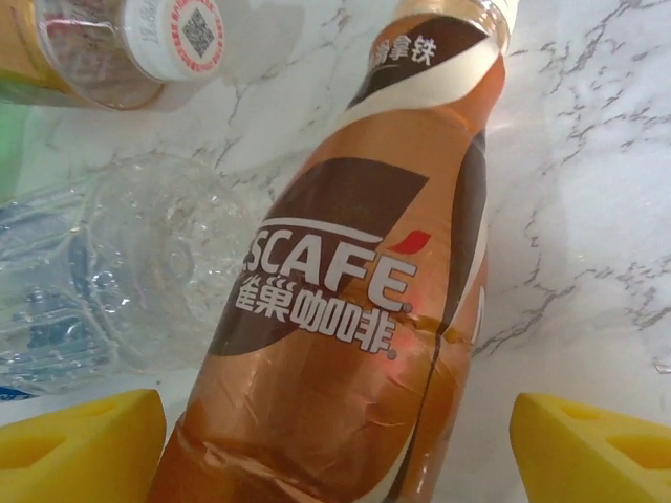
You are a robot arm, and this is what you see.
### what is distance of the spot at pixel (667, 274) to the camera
10.5 centimeters

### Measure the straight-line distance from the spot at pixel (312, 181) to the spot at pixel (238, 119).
8.7 centimeters

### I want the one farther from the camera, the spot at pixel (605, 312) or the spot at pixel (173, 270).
the spot at pixel (173, 270)

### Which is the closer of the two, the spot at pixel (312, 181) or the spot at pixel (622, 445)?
the spot at pixel (622, 445)

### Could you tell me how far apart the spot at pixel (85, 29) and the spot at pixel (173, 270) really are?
8.5 centimeters

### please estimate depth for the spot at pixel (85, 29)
13.5 centimeters

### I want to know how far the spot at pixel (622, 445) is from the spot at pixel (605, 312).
4.8 centimeters

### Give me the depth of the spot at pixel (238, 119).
16.1 centimeters

